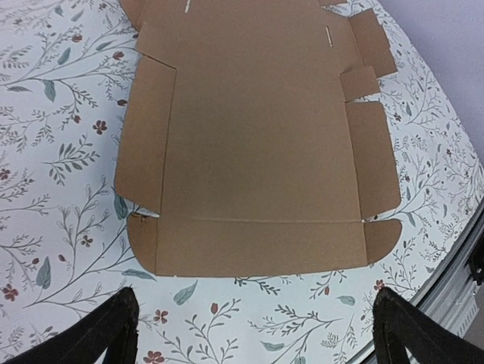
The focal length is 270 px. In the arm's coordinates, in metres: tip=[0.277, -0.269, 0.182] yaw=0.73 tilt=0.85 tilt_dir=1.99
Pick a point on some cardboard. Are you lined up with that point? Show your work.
Cardboard: pixel (262, 169)
Spot straight below the gripper: (195, 281)
Offset right in the picture ≈ 0.071 m
Offset up in the picture ≈ 0.126 m
Picture right, in the arm's axes = (cos(yaw), sin(yaw)) = (cos(0.73), sin(0.73)) = (0.745, 0.667)
Picture up, in the arm's axes = (-sin(yaw), cos(yaw)) = (-0.667, 0.745)
Move = offset right * picture right + offset up * picture up = 0.071 * (0.745, 0.667) + 0.126 * (-0.667, 0.745) = (-0.031, 0.141) m
Goal = tip + move = (0.277, -0.269) + (-0.031, 0.141) = (0.246, -0.128) m
Distance to move = sqrt((-0.031)^2 + 0.141^2) = 0.144 m
Lined up (within 0.02 m)? 0.144 >= 0.02, so no
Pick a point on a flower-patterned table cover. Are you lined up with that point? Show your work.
Flower-patterned table cover: pixel (68, 56)
Spot straight below the gripper: (195, 281)
Offset right in the picture ≈ -0.194 m
Offset up in the picture ≈ 0.251 m
Picture right, in the arm's axes = (cos(yaw), sin(yaw)) = (cos(0.73), sin(0.73)) = (0.745, 0.667)
Picture up, in the arm's axes = (-sin(yaw), cos(yaw)) = (-0.667, 0.745)
Move = offset right * picture right + offset up * picture up = -0.194 * (0.745, 0.667) + 0.251 * (-0.667, 0.745) = (-0.312, 0.058) m
Goal = tip + move = (0.277, -0.269) + (-0.312, 0.058) = (-0.035, -0.211) m
Distance to move = sqrt((-0.312)^2 + 0.058^2) = 0.317 m
Lined up (within 0.02 m)? 0.317 >= 0.02, so no
